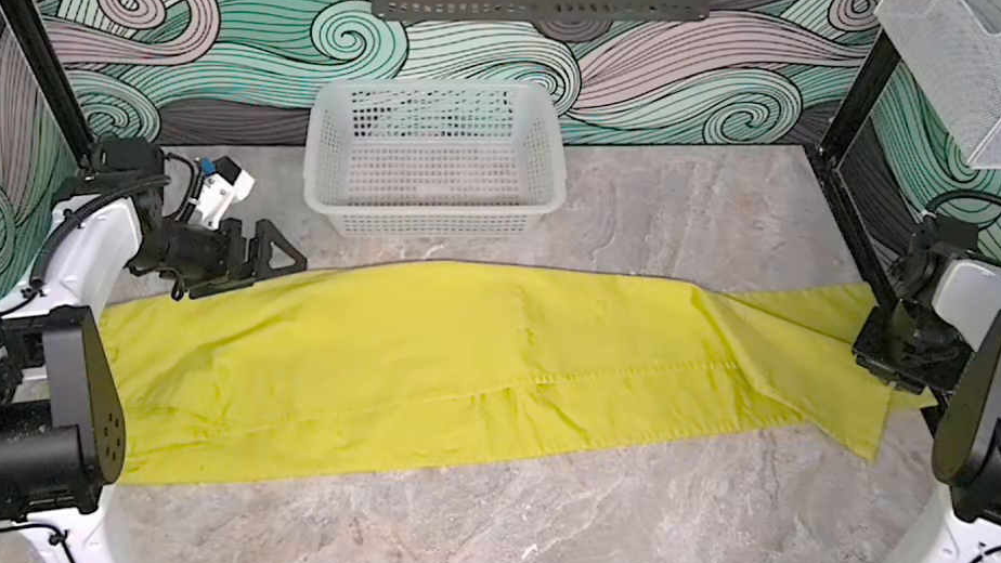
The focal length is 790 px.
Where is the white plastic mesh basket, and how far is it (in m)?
(391, 160), 1.214 m
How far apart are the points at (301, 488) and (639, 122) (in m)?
0.75
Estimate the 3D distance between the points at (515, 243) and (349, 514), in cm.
43.5
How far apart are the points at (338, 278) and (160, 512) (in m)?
0.35
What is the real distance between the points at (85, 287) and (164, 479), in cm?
41.9
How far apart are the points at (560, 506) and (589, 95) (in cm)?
61.5
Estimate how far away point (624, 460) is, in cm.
91.5
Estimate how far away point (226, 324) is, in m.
1.02
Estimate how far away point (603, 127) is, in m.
1.25
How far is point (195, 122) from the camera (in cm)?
124.8
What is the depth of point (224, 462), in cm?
90.9
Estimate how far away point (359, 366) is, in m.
0.98
